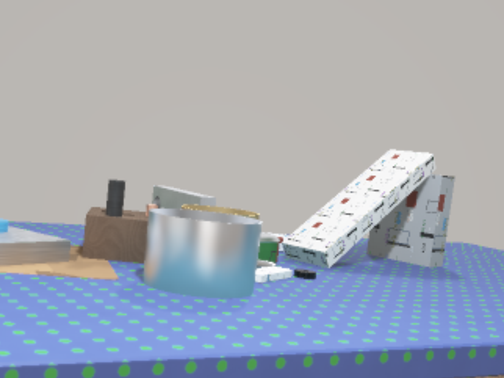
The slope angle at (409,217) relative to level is 90°.
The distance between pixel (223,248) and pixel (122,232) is 189 millimetres.
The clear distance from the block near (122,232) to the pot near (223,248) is 60 millimetres.
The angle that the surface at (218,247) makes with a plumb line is 0°.
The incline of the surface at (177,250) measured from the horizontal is 89°.
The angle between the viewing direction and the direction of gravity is 87°.
